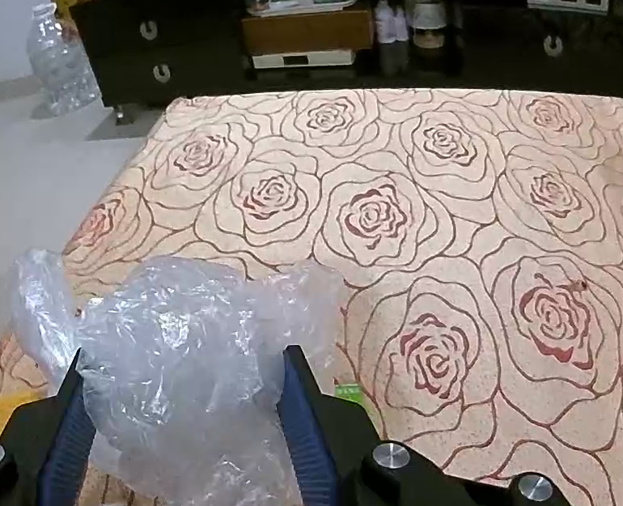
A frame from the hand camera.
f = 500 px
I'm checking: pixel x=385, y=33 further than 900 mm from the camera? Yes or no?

yes

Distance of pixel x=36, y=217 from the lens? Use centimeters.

119.4 cm

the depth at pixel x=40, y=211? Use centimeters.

120.6 cm

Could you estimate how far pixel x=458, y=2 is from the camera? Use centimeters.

114.8 cm

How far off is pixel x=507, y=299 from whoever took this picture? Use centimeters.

32.9 cm

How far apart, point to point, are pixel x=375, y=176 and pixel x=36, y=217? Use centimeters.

108.6 cm

